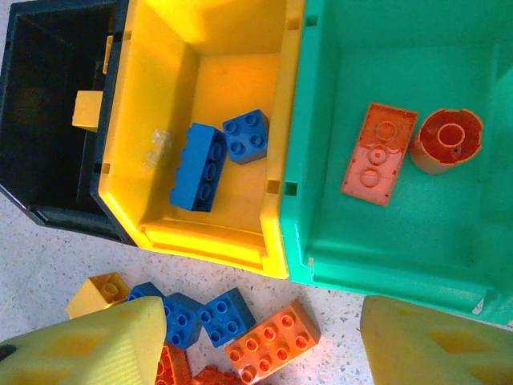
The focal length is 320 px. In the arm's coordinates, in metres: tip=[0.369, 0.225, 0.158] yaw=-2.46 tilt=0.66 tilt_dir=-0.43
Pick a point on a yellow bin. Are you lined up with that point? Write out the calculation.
Yellow bin: at (240, 48)
Going straight down, the gripper lands at: (317, 272)
Gap right in the image ≈ -0.059 m
Gap up in the image ≈ 0.170 m
Image right, in the arm's axes = (cos(yaw), sin(yaw)) = (cos(-2.46), sin(-2.46)) = (-0.777, -0.630)
Image up, in the arm's axes = (-sin(yaw), cos(yaw)) = (0.630, -0.777)
Move = gap right * image right + gap up * image up = -0.059 * (-0.777, -0.630) + 0.170 * (0.630, -0.777) = (0.153, -0.095) m
Goal = tip + move = (0.369, 0.225) + (0.153, -0.095) = (0.522, 0.130) m
Length of the move = sqrt(0.153^2 + (-0.095)^2) = 0.180 m
Lined up (within 0.02 m)? 0.180 >= 0.02, so no
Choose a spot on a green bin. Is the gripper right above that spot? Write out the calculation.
Green bin: at (401, 232)
Going straight down, the gripper lands at: (317, 272)
Gap right in the image ≈ 0.052 m
Gap up in the image ≈ 0.024 m
Image right, in the arm's axes = (cos(yaw), sin(yaw)) = (cos(-2.46), sin(-2.46)) = (-0.777, -0.630)
Image up, in the arm's axes = (-sin(yaw), cos(yaw)) = (0.630, -0.777)
Move = gap right * image right + gap up * image up = 0.052 * (-0.777, -0.630) + 0.024 * (0.630, -0.777) = (-0.025, -0.051) m
Goal = tip + move = (0.369, 0.225) + (-0.025, -0.051) = (0.344, 0.174) m
Length of the move = sqrt((-0.025)^2 + (-0.051)^2) = 0.057 m
Lined up (within 0.02 m)? 0.057 >= 0.02, so no
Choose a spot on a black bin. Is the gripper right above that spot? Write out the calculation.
Black bin: at (40, 120)
Going straight down, the gripper lands at: (317, 272)
Gap right in the image ≈ -0.234 m
Gap up in the image ≈ 0.123 m
Image right, in the arm's axes = (cos(yaw), sin(yaw)) = (cos(-2.46), sin(-2.46)) = (-0.777, -0.630)
Image up, in the arm's axes = (-sin(yaw), cos(yaw)) = (0.630, -0.777)
Move = gap right * image right + gap up * image up = -0.234 * (-0.777, -0.630) + 0.123 * (0.630, -0.777) = (0.259, 0.052) m
Goal = tip + move = (0.369, 0.225) + (0.259, 0.052) = (0.628, 0.277) m
Length of the move = sqrt(0.259^2 + 0.052^2) = 0.264 m
Lined up (within 0.02 m)? 0.264 >= 0.02, so no
